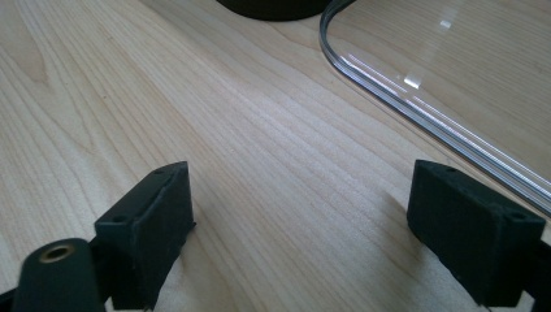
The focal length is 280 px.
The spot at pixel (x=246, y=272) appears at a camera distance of 9 cm.
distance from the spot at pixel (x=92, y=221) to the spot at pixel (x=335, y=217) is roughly 9 cm
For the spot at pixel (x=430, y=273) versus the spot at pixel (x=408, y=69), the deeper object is the spot at pixel (x=408, y=69).
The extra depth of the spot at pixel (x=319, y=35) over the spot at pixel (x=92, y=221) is 5 cm.
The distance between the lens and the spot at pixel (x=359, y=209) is 10 cm.
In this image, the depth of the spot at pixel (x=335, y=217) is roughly 10 cm.
